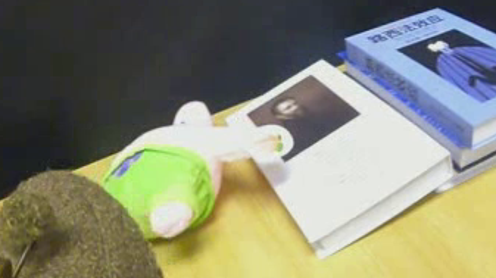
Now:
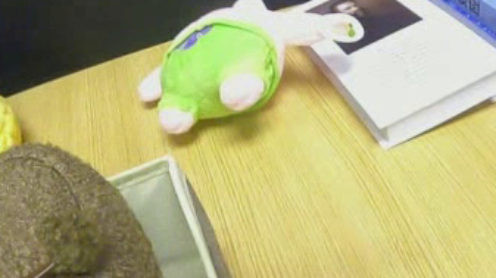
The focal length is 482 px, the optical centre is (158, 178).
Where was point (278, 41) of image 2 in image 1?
[209, 160]
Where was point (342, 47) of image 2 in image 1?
[277, 157]
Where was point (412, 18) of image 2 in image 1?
[350, 114]
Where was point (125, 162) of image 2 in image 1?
out of view
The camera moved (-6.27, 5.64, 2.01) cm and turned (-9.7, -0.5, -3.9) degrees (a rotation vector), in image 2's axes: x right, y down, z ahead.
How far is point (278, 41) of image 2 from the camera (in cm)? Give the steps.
Match in image 1: (209, 160)
Lens distortion: too large to triangulate
Depth ≈ 47.7 cm
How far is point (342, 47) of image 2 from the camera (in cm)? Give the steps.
Match in image 1: (277, 157)
Lens distortion: too large to triangulate
Depth ≈ 51.9 cm
